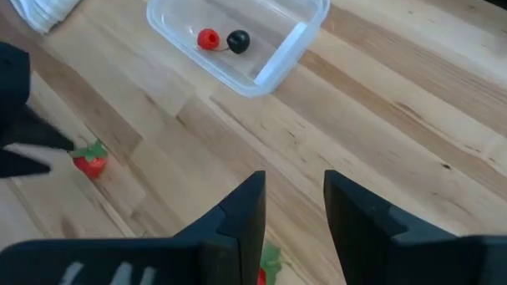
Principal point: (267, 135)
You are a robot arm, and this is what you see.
- To reach the dark cherry, what x, y, z offset in cm should be added to the fingertip position? Axes are the camera's: x right, y down, z forward.
= (-4.6, -12.2, 17.9)
